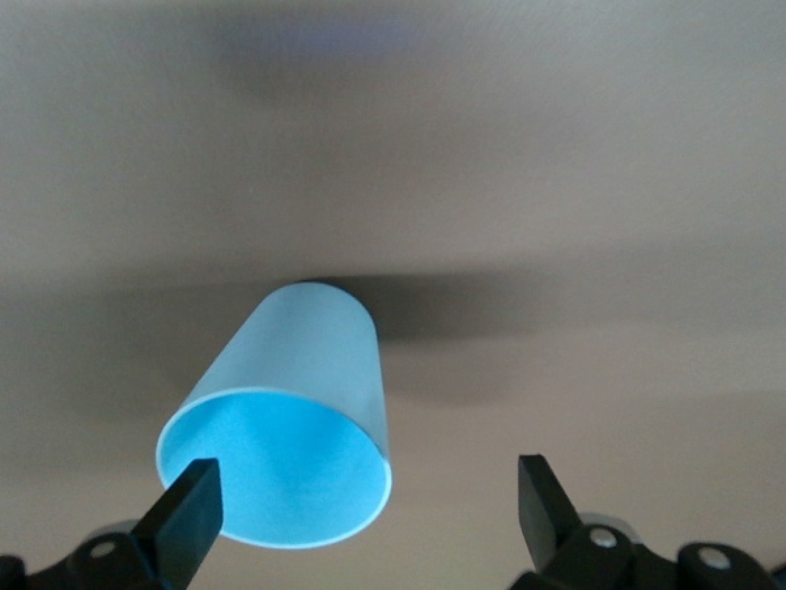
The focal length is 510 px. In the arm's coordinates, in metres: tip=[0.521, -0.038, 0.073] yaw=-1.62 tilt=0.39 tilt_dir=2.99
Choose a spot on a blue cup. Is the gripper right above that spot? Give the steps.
Blue cup: pixel (289, 414)
Where the gripper would land: (382, 352)
Gap right in the picture ≈ -0.043 m
Gap up in the picture ≈ -0.034 m
Picture right, in the arm's axes = (cos(yaw), sin(yaw)) = (cos(-1.62), sin(-1.62)) = (-0.049, -0.999)
Picture up, in the arm's axes = (-sin(yaw), cos(yaw)) = (0.999, -0.049)
Move = gap right × picture right + gap up × picture up = -0.043 × (-0.049, -0.999) + (-0.034) × (0.999, -0.049) = (-0.032, 0.045) m
Goal = tip + move = (0.521, -0.038) + (-0.032, 0.045) = (0.489, 0.007) m
Length of the move = √((-0.032)² + 0.045²) = 0.055 m
Lined up (within 0.02 m)? 0.055 ≥ 0.02, so no
